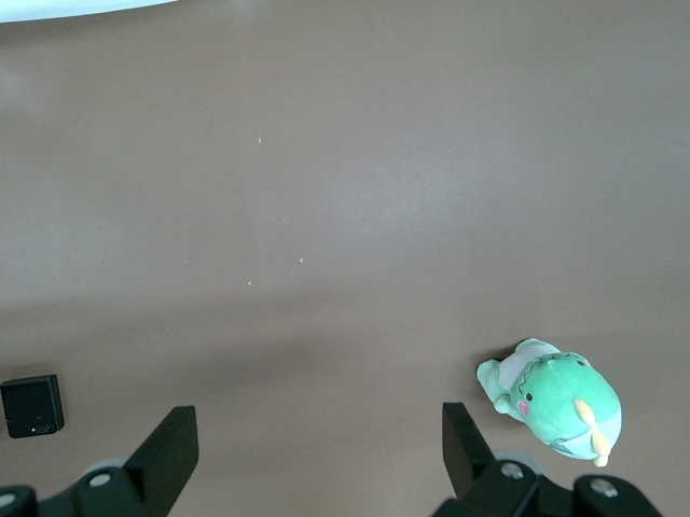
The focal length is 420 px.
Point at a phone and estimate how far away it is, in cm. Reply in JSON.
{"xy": [31, 406], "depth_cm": 59.6}
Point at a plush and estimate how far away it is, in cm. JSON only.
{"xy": [554, 399], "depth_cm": 43.2}
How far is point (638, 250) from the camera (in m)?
0.594
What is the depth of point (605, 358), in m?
0.604
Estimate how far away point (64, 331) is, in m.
0.604
